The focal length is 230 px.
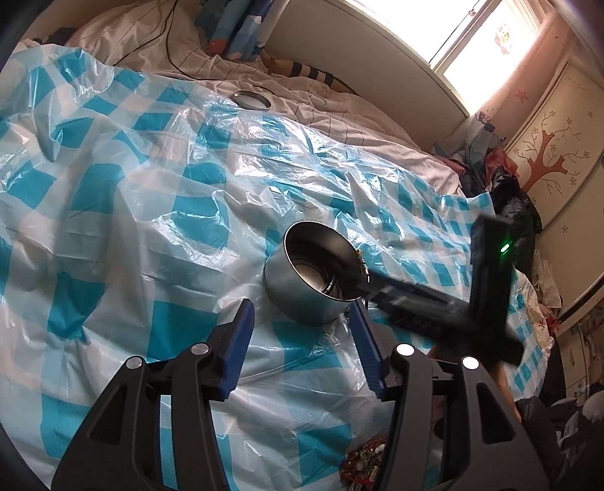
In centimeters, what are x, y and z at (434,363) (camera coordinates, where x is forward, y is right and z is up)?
(7.0, 5.2, -4.5)

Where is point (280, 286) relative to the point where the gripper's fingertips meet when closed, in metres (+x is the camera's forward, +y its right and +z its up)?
(0.075, -0.017, -0.002)

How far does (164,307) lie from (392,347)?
150 millimetres

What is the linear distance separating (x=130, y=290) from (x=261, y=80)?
0.69 m

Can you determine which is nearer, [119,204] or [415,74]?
[119,204]

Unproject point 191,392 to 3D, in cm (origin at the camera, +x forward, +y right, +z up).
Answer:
(5.3, -3.2, -4.4)

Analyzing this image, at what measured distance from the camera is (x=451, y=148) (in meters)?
1.07

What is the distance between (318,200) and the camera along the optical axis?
349mm

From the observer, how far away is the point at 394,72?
78.2 centimetres

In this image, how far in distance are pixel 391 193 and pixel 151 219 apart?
47.9 cm

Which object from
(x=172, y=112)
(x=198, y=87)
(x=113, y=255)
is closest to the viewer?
(x=113, y=255)

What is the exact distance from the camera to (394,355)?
0.08 m

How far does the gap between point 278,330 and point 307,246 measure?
0.10 metres

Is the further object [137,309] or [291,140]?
[291,140]

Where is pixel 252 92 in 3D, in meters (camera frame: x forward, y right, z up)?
(0.510, -0.126, 0.405)

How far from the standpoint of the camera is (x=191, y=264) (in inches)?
6.39

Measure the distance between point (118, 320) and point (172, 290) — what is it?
0.05 metres

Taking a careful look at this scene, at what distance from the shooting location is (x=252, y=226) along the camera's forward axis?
248 mm

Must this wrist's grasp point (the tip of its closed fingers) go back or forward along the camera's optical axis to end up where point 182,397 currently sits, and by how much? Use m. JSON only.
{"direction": "back", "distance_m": 0.080}

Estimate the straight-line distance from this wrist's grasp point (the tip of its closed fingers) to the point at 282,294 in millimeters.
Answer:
78

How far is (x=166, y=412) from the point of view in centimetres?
10.3

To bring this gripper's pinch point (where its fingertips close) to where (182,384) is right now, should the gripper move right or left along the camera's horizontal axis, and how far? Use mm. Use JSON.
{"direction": "left", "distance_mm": 36}

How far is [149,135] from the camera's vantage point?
263 mm

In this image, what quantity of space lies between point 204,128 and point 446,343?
42.0 centimetres

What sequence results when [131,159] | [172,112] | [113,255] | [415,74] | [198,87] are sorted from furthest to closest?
[415,74], [198,87], [172,112], [131,159], [113,255]

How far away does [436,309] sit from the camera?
0.14 metres

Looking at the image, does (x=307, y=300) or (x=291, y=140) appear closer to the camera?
(x=307, y=300)
